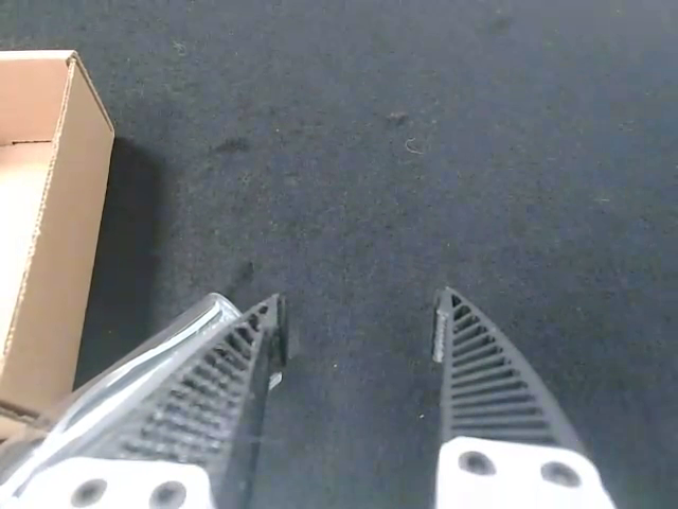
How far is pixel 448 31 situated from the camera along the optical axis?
0.29 meters

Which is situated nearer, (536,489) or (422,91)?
(536,489)

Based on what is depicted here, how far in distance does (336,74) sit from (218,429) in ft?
0.76

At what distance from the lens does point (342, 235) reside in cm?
22.3

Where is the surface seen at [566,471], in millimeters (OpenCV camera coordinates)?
(38, 36, 78)

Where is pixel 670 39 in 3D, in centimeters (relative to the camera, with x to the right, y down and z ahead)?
(20.5, -12.6, 29.0)

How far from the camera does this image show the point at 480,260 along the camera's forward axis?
217 millimetres

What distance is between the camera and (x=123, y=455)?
82 millimetres

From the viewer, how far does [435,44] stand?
0.29 metres

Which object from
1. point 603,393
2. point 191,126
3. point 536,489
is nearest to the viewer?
point 536,489

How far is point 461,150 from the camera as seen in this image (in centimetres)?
24.9

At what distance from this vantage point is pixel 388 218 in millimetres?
228

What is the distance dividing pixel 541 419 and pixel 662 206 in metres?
0.20

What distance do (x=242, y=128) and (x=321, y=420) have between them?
0.506 feet

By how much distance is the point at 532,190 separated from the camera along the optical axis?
0.775 ft

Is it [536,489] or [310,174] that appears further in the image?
[310,174]

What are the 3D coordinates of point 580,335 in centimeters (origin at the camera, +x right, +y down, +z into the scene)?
(10.2, 3.6, 20.0)

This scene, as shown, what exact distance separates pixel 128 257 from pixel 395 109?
6.15 inches

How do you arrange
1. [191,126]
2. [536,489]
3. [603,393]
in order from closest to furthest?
[536,489] < [603,393] < [191,126]

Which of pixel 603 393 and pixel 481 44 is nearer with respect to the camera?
pixel 603 393

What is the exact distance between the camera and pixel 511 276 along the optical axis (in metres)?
0.21

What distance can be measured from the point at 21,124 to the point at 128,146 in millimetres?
48

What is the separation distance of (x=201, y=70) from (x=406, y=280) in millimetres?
171
